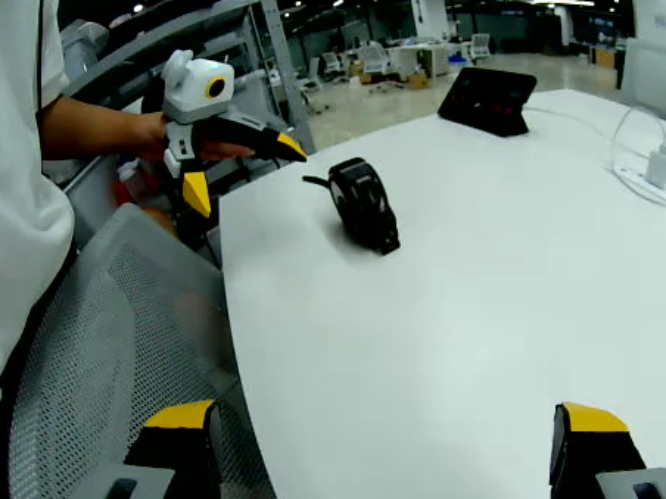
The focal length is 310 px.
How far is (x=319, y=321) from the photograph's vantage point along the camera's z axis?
282mm

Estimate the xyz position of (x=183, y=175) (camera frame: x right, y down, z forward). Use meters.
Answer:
(-0.156, -0.074, 0.288)

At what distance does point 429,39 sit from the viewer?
167.42 inches

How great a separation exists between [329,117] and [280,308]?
3582 mm

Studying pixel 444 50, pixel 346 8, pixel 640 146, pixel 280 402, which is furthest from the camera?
pixel 346 8

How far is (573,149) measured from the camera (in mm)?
406

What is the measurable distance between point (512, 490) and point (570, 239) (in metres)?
0.259

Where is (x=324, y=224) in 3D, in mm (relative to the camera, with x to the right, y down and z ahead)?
(-11, -32, 408)

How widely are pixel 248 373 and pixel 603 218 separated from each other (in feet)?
1.383

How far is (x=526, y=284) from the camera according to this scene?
0.239 meters

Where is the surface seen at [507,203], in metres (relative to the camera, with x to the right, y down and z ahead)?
(0.212, -0.058, 0.337)

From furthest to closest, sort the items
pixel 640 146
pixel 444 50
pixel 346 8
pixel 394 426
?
pixel 346 8
pixel 444 50
pixel 640 146
pixel 394 426

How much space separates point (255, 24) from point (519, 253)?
1563 millimetres

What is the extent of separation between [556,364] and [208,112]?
422 millimetres

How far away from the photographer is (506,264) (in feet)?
0.873

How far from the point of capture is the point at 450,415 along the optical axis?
178 millimetres

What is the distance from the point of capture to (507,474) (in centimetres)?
13.1

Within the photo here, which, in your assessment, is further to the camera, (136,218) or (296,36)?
(296,36)

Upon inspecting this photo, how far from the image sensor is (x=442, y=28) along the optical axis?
13.968 feet

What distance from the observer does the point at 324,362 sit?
0.244 meters

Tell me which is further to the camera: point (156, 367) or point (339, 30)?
point (339, 30)

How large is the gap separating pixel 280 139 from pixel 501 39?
5.982 metres

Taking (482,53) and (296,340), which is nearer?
(296,340)
